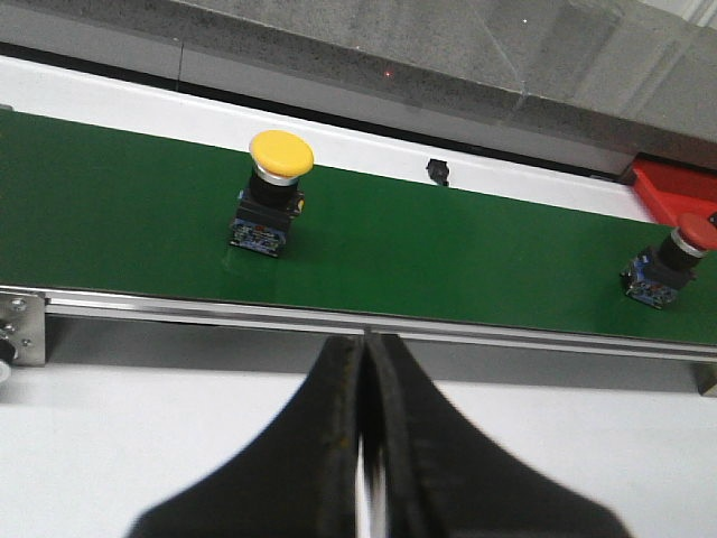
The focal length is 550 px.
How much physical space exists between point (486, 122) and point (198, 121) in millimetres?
331

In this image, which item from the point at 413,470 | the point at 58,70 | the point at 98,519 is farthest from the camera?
the point at 58,70

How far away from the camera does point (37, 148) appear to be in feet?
1.19

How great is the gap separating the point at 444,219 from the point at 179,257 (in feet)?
0.70

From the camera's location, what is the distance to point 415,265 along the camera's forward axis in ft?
1.31

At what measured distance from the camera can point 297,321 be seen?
13.54 inches

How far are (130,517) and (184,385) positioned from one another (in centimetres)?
8.2

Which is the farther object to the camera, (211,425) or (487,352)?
(487,352)

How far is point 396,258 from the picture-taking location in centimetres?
39.8

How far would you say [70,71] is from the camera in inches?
21.42

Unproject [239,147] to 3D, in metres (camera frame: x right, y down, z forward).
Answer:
(-0.120, -0.096, 0.547)

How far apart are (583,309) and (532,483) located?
1.275 ft

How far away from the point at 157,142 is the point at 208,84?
0.21 m

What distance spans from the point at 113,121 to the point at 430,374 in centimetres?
36.6

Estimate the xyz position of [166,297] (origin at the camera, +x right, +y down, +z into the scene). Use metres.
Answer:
(-0.110, 0.030, 0.313)

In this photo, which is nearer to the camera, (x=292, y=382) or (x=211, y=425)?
(x=211, y=425)

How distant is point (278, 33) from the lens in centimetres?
54.3

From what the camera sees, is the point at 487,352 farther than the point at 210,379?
Yes

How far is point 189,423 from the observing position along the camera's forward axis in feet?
1.11

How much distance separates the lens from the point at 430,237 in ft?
1.41

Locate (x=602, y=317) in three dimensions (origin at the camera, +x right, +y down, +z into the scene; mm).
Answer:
(186, 56, 424)

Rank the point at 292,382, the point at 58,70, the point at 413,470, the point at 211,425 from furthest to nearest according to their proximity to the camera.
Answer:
the point at 58,70 > the point at 292,382 > the point at 211,425 > the point at 413,470

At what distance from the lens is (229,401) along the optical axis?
35.6 centimetres
